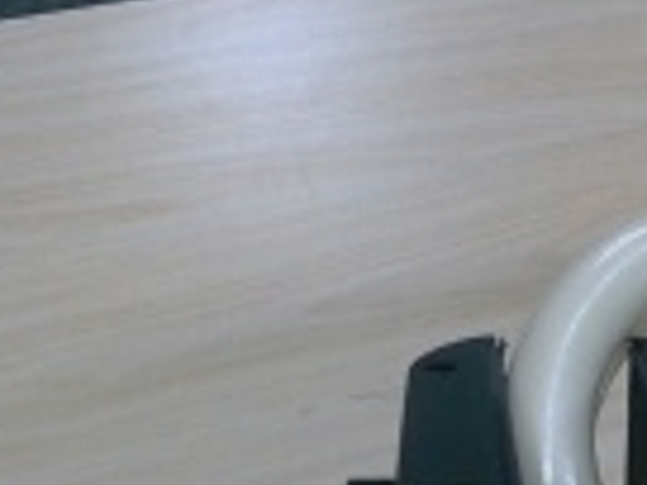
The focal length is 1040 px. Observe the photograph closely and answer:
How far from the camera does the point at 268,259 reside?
1.140 feet

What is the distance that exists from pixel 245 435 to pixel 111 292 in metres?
0.070

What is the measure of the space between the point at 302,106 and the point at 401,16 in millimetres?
63

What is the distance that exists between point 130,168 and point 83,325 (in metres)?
0.067

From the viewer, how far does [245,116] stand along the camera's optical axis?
0.391 meters

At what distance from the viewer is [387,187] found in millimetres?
363

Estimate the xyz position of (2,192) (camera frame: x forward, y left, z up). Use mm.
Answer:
(375, 107, 16)

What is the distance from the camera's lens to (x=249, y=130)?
386 millimetres

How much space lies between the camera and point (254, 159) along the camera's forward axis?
14.82 inches

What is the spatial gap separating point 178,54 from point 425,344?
0.163 meters

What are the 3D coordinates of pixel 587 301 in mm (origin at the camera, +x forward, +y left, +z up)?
(98, -26, -6)

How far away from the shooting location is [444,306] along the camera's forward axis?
328 mm

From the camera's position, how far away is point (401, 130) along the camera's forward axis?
380 millimetres

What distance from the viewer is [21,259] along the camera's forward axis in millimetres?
356

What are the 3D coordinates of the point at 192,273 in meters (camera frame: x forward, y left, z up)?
(0.346, 0.041, -0.011)

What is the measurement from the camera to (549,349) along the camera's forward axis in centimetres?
9.5
